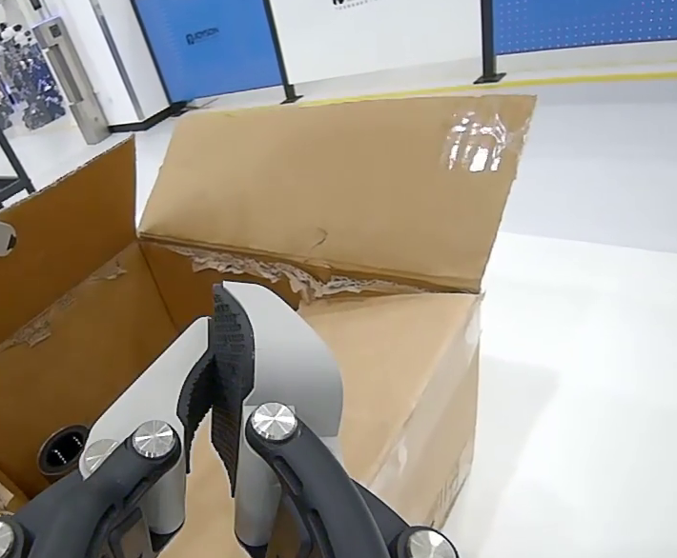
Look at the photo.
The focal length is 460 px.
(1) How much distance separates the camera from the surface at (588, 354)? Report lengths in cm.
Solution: 42.7 cm
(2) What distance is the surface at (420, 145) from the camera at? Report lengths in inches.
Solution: 12.3 in
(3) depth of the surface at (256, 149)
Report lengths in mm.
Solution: 372 mm
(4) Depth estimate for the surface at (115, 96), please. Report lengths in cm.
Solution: 402.2 cm
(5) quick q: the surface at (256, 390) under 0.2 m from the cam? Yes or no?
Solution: yes
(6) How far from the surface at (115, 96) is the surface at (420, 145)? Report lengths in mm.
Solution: 4582 mm
